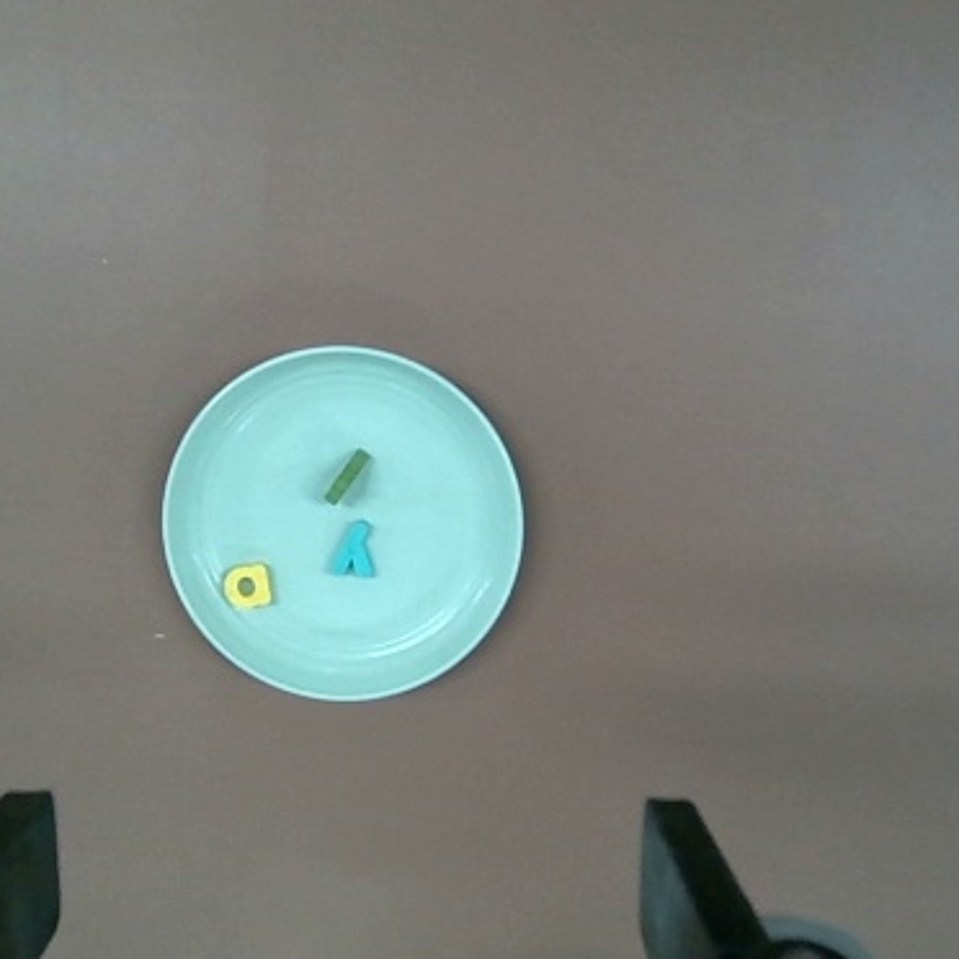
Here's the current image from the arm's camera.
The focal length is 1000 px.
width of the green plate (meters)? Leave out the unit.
0.200
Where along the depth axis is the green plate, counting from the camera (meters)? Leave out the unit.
0.572
